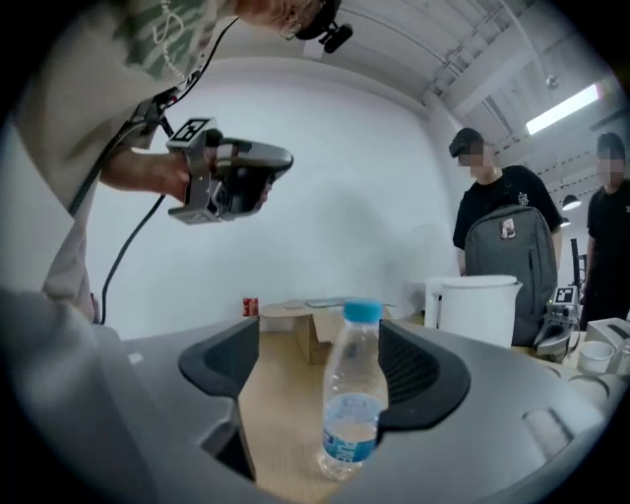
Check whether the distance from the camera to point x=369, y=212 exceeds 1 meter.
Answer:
no
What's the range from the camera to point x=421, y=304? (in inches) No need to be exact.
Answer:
around 27 inches
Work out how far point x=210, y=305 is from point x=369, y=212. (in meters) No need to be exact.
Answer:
around 0.80 meters
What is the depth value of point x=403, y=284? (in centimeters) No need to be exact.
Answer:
around 68 centimeters
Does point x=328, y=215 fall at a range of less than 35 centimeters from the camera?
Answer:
no
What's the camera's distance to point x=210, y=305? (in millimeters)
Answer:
around 485 millimeters
